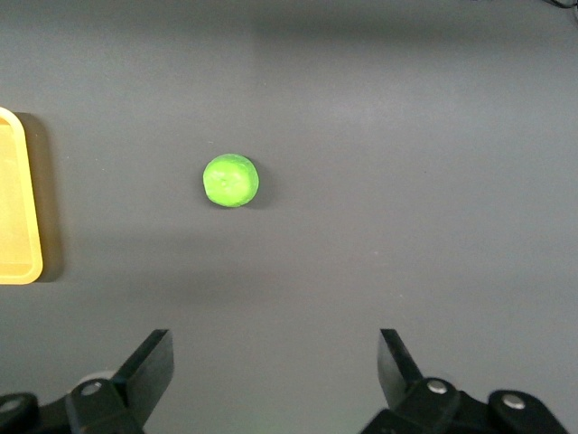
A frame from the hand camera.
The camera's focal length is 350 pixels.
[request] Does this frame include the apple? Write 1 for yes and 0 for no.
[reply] 1
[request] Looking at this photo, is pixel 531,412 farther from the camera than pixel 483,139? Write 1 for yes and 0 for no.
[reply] 0
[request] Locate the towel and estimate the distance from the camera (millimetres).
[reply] Not visible.
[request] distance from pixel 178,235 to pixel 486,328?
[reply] 532 millimetres.
